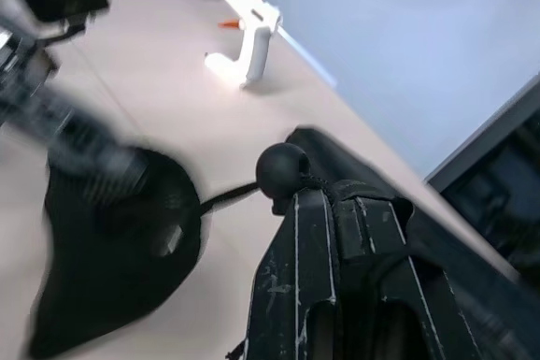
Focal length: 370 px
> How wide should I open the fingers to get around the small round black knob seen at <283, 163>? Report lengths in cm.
Around 1.5 cm across.
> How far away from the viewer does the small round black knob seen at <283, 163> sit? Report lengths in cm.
10.3 cm.
